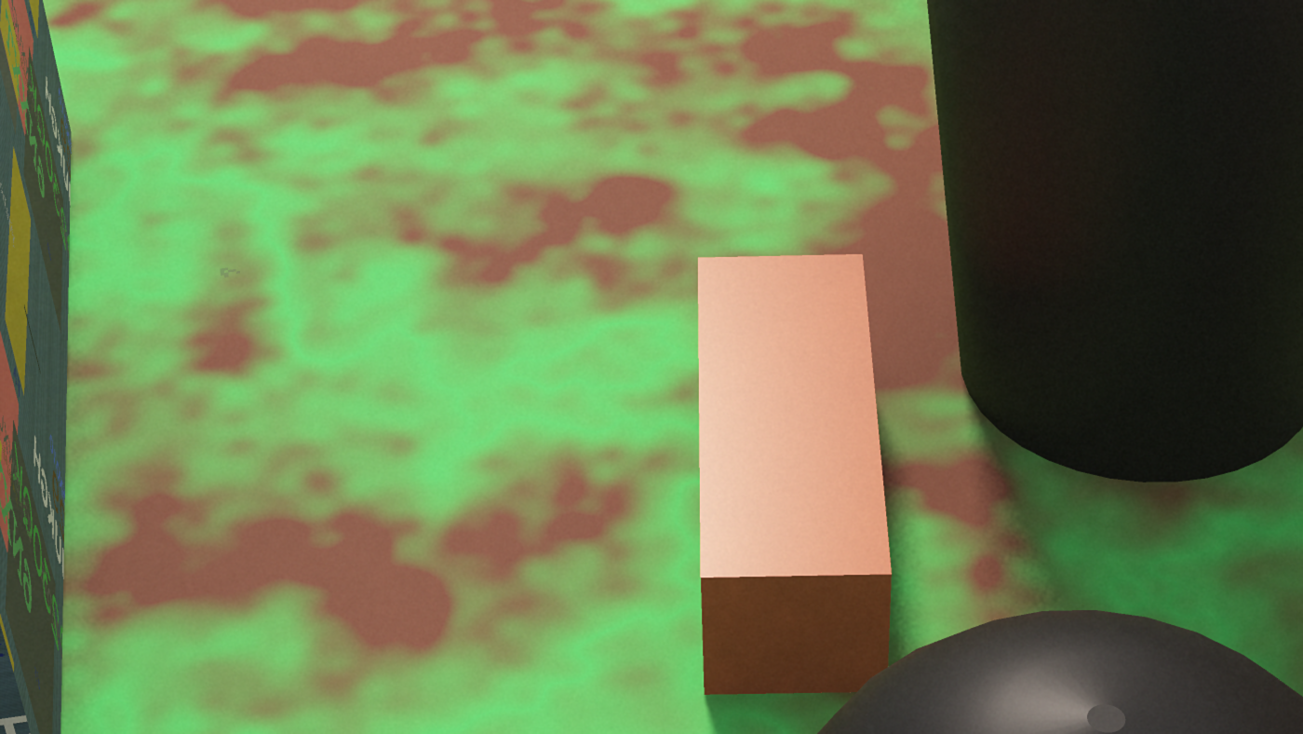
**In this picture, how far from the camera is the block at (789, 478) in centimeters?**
Estimated at 32.6cm.

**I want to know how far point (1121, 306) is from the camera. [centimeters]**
Its depth is about 33.1cm.

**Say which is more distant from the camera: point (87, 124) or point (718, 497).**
The more distant is point (87, 124).

